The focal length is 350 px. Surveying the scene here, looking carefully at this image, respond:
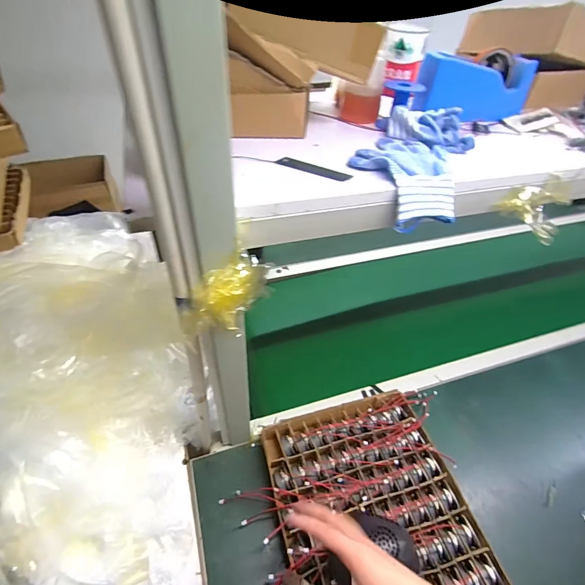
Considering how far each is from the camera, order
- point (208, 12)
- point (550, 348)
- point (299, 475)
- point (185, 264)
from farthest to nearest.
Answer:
1. point (550, 348)
2. point (299, 475)
3. point (185, 264)
4. point (208, 12)

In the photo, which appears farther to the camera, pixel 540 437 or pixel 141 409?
pixel 540 437

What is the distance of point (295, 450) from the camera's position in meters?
0.65

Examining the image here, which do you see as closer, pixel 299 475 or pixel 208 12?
pixel 208 12

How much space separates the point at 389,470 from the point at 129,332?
0.54 m

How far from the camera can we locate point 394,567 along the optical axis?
352 mm

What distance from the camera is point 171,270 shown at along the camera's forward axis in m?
0.37

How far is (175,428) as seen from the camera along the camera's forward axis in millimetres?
679

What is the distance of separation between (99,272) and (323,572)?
642 millimetres

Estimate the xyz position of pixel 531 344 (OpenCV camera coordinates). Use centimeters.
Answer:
(60.3, 13.2, 88.8)

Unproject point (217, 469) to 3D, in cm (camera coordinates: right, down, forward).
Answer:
(-14.2, 33.8, 67.0)

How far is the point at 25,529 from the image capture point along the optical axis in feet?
1.44

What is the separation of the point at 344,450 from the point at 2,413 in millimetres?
551

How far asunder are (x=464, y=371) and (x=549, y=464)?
0.23 metres

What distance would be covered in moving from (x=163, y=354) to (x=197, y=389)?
14.6cm

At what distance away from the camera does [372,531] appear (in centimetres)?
50.0

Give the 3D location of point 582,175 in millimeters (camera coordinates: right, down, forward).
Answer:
(426, -172, 515)

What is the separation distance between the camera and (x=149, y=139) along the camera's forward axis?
0.27 meters

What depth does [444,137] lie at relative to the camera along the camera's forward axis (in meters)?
0.51

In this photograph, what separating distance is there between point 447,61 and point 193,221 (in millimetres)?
531

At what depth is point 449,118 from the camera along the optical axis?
0.51 meters

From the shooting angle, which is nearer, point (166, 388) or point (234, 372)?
point (234, 372)

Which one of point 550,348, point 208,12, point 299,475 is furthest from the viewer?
point 550,348
